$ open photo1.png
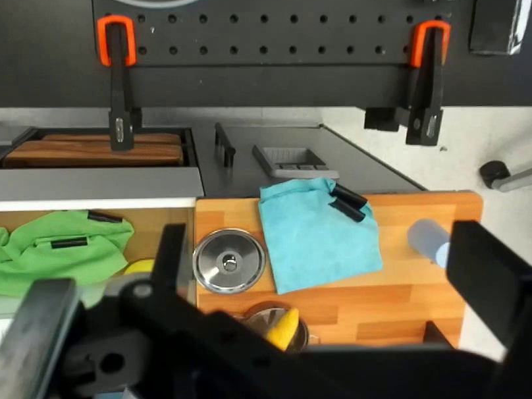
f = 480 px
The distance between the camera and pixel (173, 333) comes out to 0.093 m.
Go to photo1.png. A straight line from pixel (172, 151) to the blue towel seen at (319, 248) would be 0.397 m long.
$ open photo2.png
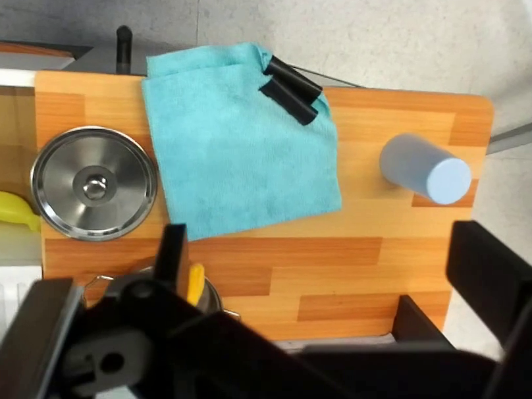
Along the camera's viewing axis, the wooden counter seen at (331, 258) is 0.489 m out.
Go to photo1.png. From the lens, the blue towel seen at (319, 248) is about 0.679 m away.
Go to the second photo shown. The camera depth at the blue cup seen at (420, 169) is 0.410 m.
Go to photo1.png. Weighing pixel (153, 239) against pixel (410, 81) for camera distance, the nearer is pixel (410, 81).
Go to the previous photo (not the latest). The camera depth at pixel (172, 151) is 0.934 m.
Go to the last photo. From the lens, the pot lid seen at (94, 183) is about 0.397 m away.
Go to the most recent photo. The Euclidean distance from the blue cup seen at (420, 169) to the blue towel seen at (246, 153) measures 0.148 m.
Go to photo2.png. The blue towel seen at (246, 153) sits 0.422 m from the camera.
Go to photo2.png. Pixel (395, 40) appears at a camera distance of 1.023 m.
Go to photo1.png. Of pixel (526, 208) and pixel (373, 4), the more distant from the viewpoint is pixel (526, 208).
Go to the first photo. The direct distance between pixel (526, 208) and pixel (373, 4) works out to 1.212 m.
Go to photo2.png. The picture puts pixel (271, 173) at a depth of 0.434 m.
